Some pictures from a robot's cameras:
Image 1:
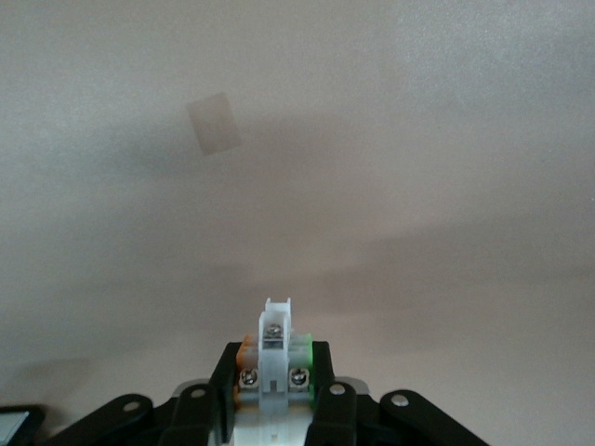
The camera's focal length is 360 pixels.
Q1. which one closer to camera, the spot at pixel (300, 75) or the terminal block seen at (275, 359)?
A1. That would be the terminal block seen at (275, 359).

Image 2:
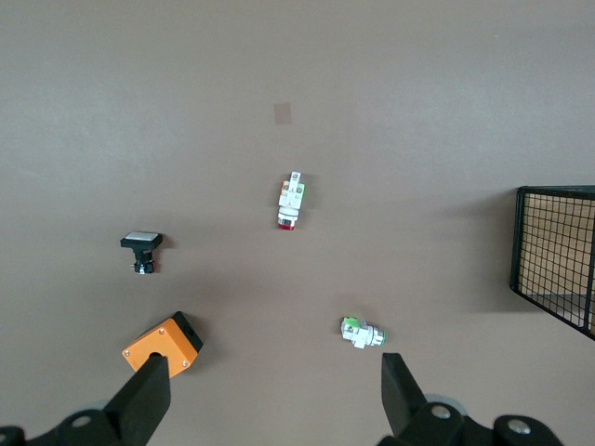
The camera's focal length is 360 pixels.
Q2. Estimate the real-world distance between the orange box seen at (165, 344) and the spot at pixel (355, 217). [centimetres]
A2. About 33.1 cm apart.

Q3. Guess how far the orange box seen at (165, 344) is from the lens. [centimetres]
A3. Looks like 51.5 cm.

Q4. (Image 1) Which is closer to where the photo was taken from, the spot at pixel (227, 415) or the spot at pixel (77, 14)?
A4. The spot at pixel (227, 415), by the look of it.

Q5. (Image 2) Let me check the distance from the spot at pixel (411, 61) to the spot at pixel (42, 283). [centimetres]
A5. It's about 66.1 cm.

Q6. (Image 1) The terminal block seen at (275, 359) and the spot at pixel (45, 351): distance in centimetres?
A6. Approximately 21.6 cm.

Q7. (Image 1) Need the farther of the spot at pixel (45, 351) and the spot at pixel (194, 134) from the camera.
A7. I'd go with the spot at pixel (45, 351).

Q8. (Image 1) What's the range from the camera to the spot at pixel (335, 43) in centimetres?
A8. 18.2 cm.

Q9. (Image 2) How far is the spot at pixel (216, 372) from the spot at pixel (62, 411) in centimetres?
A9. Just about 28.2 cm.

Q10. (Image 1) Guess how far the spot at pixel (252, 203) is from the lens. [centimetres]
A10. 21.3 cm, roughly.

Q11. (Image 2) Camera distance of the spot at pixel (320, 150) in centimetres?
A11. Estimated at 52.4 cm.

